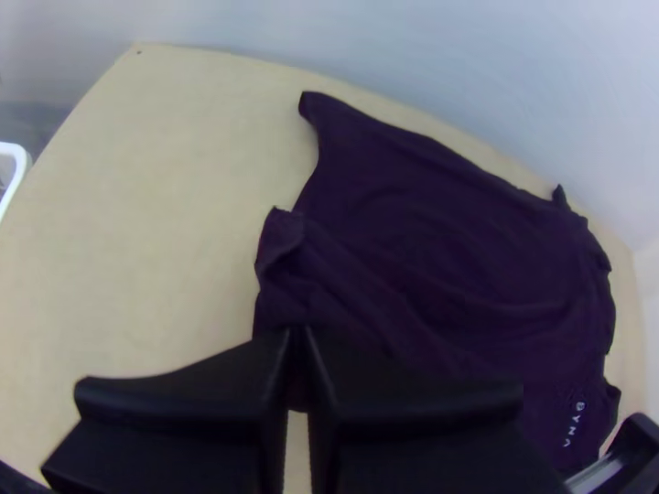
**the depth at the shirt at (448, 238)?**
31.1 centimeters

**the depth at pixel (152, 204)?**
24.1 centimeters

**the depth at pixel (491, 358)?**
27.2 centimeters

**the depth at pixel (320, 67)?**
39.4 centimeters

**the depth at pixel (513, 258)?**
34.3 centimeters

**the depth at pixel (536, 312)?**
30.5 centimeters

